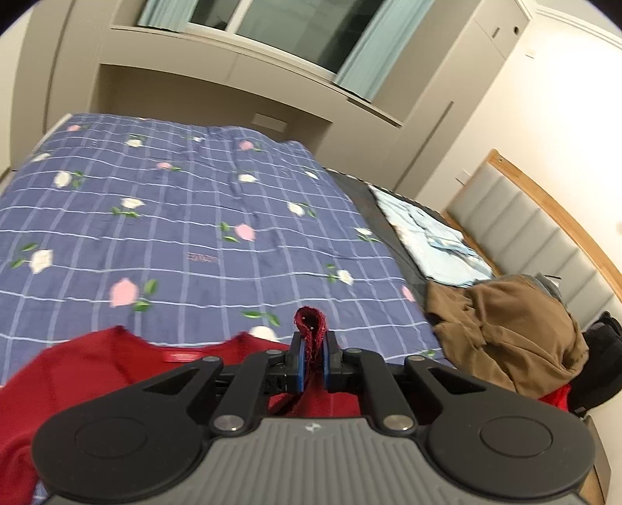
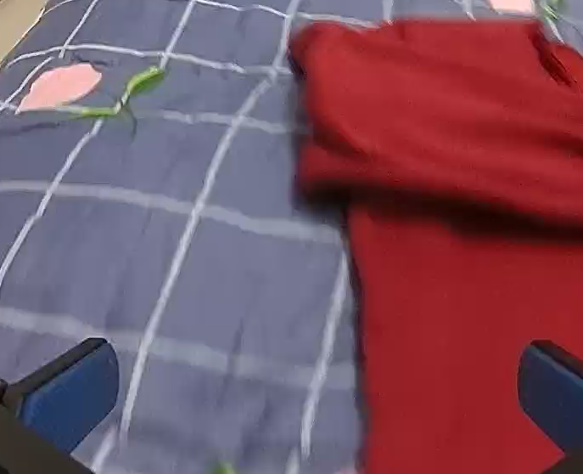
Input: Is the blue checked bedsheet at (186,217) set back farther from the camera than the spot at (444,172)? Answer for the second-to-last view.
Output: Nope.
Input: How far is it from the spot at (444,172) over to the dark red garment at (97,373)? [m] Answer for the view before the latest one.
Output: About 2.414 m.
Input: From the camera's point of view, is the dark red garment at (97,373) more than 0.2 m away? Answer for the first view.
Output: Yep.
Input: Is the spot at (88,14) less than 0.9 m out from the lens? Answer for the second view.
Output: Yep.
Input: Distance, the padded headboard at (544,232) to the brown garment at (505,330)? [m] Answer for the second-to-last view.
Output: About 0.928 m.
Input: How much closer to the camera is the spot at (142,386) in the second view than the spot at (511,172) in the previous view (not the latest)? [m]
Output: 1.194 m.
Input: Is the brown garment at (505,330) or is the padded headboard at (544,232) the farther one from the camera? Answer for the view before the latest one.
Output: The padded headboard.
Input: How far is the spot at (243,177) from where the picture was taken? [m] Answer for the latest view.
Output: About 0.301 m.
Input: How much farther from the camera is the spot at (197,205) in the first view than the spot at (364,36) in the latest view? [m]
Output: 0.245 m.
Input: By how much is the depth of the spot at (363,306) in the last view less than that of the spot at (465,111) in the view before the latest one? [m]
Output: 1.522 m.
